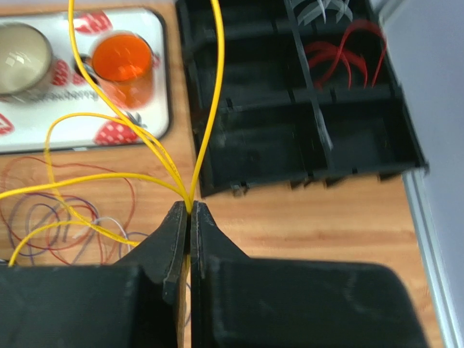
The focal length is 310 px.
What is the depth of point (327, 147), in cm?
41.9
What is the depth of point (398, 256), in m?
0.47
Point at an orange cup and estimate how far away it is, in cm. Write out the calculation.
Pixel: (120, 62)
Edge pixels: (107, 37), (146, 103)
Size in the image = √((146 − 107)² + (103 − 37)²) = 77 px
Physical size ≈ 11.2 cm
Distance = focal length × physical size ÷ size in the image = 310 × 11.2 ÷ 77 = 45.1 cm
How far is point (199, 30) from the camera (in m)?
0.57
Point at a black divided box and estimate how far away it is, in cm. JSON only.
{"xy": [304, 132], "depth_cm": 47.4}
